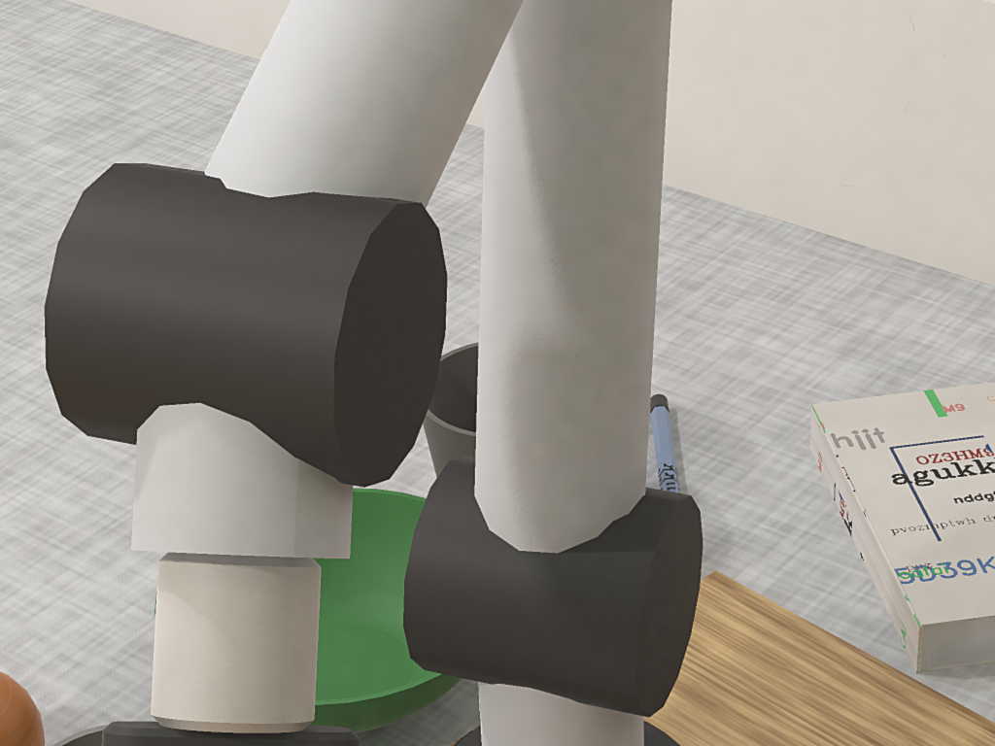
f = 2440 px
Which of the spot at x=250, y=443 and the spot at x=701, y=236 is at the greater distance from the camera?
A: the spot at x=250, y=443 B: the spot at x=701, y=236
B
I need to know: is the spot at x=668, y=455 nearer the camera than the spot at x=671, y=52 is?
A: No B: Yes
B
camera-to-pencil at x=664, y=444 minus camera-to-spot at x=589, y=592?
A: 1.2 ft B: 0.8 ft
A
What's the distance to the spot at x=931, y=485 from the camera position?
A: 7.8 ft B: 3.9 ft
B
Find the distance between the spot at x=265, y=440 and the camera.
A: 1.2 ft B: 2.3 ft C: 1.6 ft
B
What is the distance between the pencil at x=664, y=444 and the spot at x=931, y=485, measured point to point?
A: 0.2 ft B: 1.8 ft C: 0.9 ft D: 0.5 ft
D
